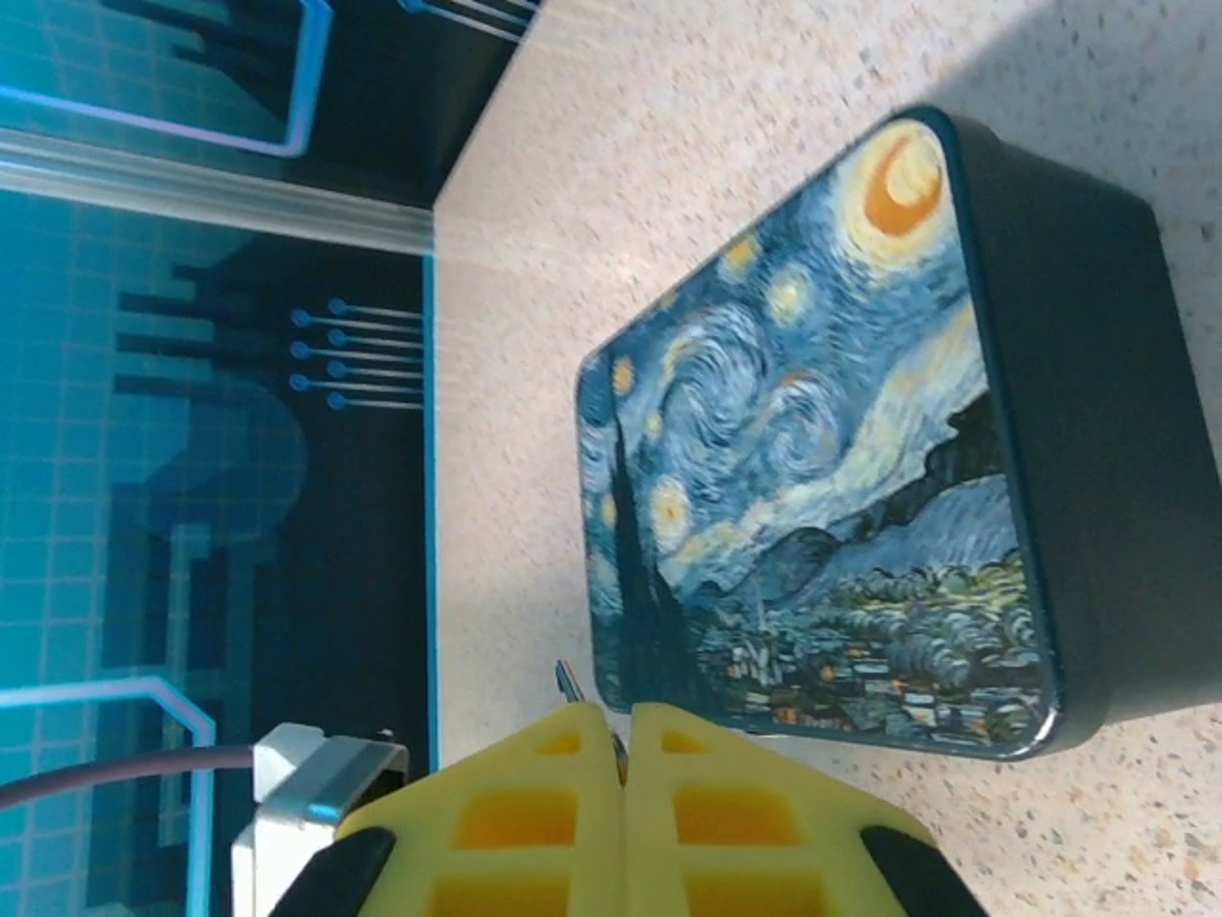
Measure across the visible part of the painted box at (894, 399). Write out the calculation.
Real span ≈ 12.7 cm
Edge pixels: (876, 128), (919, 747)
Span in the image = √((919 - 876)² + (747 - 128)²) = 620 px
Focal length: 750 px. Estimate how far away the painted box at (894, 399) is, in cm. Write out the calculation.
Distance = focal length · real span / span in the image = 750 · 12.7 / 620 = 15.4 cm
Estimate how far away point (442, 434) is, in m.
0.76
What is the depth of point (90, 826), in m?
0.67
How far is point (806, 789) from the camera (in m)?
0.07
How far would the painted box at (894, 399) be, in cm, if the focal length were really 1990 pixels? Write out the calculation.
Distance = focal length · real span / span in the image = 1990 · 12.7 / 620 = 40.8 cm
